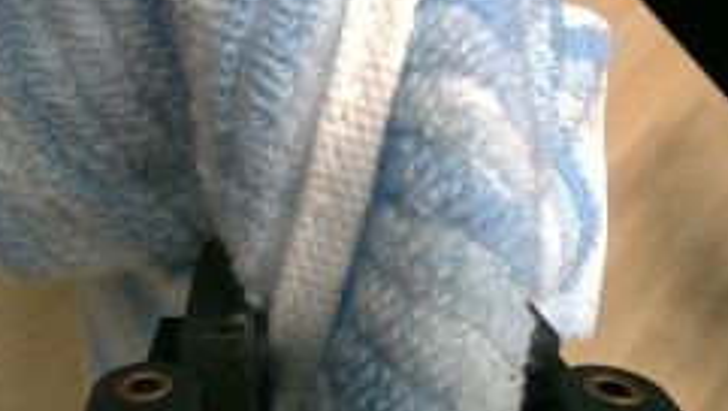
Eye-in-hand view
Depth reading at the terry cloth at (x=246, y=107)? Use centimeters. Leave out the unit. 7.0
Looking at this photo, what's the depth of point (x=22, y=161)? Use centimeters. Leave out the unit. 8.3
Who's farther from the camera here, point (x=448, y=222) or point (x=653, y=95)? point (x=653, y=95)
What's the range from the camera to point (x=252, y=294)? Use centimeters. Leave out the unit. 7.7
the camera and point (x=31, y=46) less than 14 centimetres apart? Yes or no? Yes.
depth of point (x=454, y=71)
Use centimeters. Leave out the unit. 7.0
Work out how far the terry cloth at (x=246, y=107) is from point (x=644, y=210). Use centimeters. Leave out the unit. 30.3
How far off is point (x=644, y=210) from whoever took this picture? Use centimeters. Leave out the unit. 33.5
